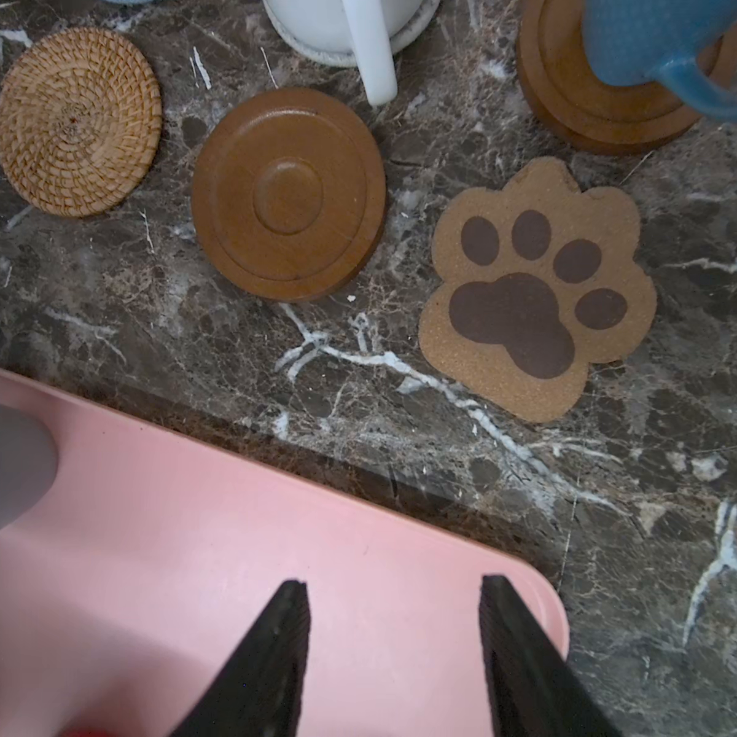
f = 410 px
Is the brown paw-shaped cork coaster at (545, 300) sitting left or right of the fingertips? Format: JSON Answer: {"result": "right"}
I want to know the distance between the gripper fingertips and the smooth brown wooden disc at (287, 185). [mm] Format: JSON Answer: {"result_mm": 205}
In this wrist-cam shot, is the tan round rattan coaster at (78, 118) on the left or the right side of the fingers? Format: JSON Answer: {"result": "left"}
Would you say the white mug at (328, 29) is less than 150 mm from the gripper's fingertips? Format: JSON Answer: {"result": false}
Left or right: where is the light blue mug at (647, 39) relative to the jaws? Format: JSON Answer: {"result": "right"}
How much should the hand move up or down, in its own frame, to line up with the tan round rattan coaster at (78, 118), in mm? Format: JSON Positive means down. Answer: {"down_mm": -100}
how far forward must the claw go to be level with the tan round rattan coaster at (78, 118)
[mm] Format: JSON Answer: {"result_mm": 221}
